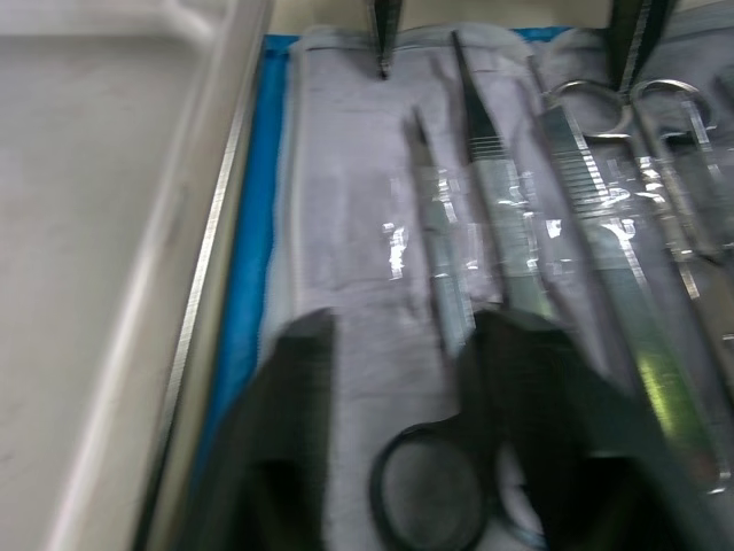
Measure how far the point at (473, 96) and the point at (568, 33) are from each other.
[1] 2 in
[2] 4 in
1
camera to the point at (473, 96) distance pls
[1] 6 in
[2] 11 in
1
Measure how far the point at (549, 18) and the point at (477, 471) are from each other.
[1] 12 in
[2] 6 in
2
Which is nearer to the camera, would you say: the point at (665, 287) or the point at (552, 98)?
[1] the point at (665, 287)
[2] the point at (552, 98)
1
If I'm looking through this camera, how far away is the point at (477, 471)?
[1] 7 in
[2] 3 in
2
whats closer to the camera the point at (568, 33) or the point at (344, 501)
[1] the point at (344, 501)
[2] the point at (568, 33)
1
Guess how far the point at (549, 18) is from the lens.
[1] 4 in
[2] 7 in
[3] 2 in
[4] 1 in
2
